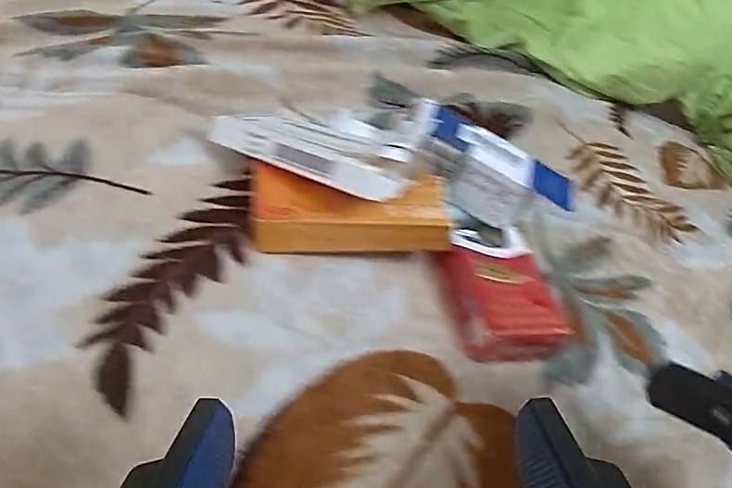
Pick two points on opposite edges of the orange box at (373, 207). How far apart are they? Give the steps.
Actual size ~ 9.8 cm
Opposite edges: (252, 207), (446, 207)
Apparent size = 446 - 252 = 194 px
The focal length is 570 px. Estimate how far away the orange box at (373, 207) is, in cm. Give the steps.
Distance from the camera = focal length * actual size / apparent size = 570 * 9.8 / 194 = 28.8 cm
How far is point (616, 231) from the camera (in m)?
0.43
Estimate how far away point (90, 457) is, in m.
0.17
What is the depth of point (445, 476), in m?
0.23
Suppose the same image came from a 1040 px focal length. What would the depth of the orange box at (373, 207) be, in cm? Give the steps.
Distance from the camera = focal length * actual size / apparent size = 1040 * 9.8 / 194 = 52.5 cm
